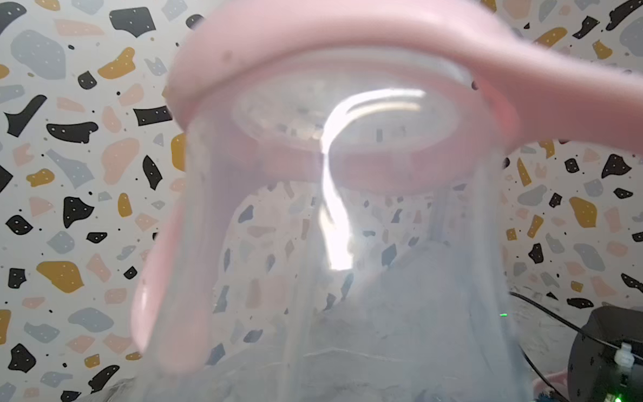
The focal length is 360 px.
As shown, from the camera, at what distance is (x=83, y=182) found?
51.0cm

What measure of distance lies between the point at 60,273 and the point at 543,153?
87.3 centimetres

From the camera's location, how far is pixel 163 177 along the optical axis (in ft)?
1.856

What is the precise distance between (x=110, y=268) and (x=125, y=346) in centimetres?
12.9

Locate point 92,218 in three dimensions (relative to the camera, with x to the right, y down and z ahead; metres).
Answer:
(-0.337, 0.025, 0.521)

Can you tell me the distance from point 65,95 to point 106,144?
76 millimetres

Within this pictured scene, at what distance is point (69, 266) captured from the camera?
512 millimetres

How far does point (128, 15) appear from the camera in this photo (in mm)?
510

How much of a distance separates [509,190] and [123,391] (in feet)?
2.703

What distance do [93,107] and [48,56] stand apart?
7.3 centimetres

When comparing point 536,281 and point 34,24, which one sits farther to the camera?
point 536,281

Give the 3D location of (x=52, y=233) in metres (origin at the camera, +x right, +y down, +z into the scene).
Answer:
(-0.379, 0.043, 0.497)

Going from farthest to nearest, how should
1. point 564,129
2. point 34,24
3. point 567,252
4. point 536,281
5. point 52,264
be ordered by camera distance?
point 536,281 → point 567,252 → point 52,264 → point 34,24 → point 564,129

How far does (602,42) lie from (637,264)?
0.362 meters

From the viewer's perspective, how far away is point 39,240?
48.9 cm

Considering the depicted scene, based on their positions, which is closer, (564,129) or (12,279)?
(564,129)

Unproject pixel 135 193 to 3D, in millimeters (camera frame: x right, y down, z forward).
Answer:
(-287, -10, 548)

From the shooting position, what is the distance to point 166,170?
568 millimetres

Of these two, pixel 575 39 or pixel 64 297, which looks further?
pixel 575 39

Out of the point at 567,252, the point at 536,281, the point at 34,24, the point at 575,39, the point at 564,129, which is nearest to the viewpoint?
the point at 564,129

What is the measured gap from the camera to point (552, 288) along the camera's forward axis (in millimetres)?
768

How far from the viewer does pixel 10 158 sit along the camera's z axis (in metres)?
0.461

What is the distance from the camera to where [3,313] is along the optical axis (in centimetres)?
47.6
